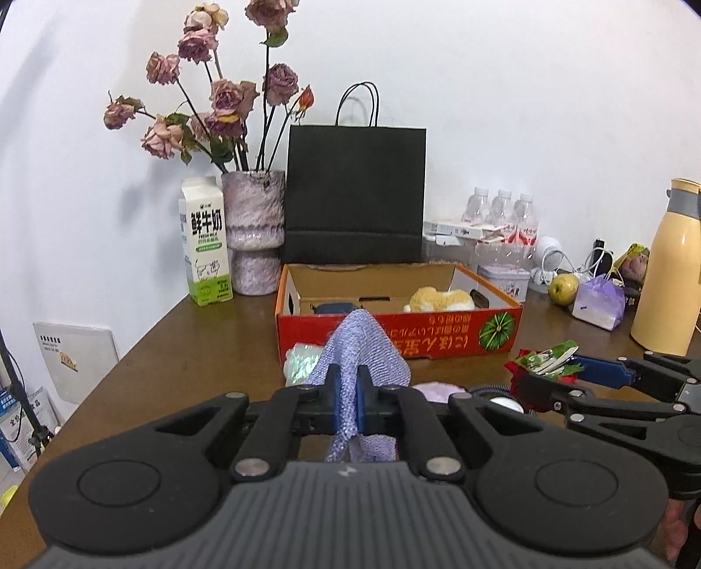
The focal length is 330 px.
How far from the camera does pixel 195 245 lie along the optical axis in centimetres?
52.7

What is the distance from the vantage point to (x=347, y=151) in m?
0.55

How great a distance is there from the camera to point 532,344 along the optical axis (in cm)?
44.4

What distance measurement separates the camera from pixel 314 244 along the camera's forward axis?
0.59 m

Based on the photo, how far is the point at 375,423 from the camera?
93mm

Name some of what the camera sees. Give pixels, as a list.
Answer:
- red cardboard box (398, 342)
- purple woven cloth (363, 345)

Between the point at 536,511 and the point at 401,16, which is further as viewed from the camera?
the point at 401,16

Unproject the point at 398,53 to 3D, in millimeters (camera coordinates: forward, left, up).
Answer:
(567, -109, 520)

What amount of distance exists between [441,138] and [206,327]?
59.9 centimetres

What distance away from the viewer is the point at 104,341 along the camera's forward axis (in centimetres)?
76.1

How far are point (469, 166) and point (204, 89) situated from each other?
620 millimetres

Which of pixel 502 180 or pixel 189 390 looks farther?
pixel 502 180

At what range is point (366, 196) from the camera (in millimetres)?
570

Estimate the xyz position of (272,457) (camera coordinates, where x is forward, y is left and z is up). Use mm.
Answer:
(62, 16, -35)

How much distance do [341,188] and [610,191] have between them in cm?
75.7

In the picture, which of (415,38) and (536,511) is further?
(415,38)

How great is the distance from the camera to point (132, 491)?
4.2 centimetres

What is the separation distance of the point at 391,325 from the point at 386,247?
0.25 meters
